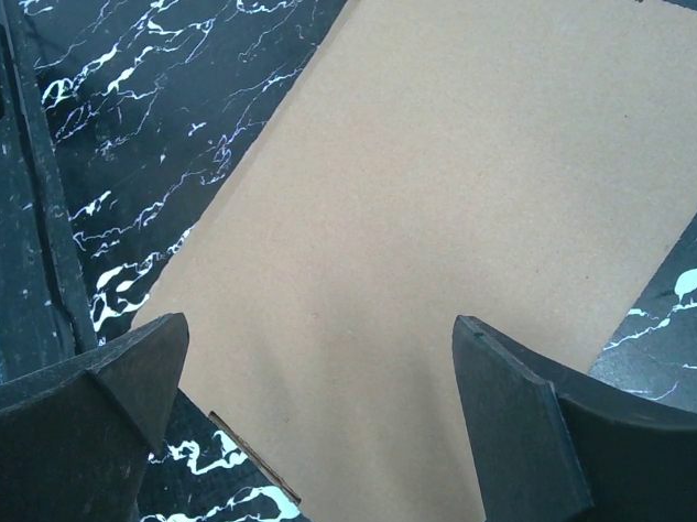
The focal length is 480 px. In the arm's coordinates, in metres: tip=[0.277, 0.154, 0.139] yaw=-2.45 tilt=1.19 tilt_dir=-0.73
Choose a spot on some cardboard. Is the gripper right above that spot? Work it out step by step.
Cardboard: pixel (485, 164)
Where the gripper would land: (400, 361)
Gap right in the picture ≈ 0.054 m
Gap up in the picture ≈ 0.106 m
Picture right, in the arm's axes = (cos(yaw), sin(yaw)) = (cos(-2.45), sin(-2.45)) = (-0.770, -0.638)
Picture up, in the arm's axes = (-sin(yaw), cos(yaw)) = (0.638, -0.770)
Move = gap right × picture right + gap up × picture up = 0.054 × (-0.770, -0.638) + 0.106 × (0.638, -0.770) = (0.026, -0.116) m
New position = tip + move = (0.277, 0.154) + (0.026, -0.116) = (0.303, 0.038) m
Distance to move = √(0.026² + (-0.116)²) = 0.119 m
Lined up (within 0.02 m)? 0.119 ≥ 0.02, so no
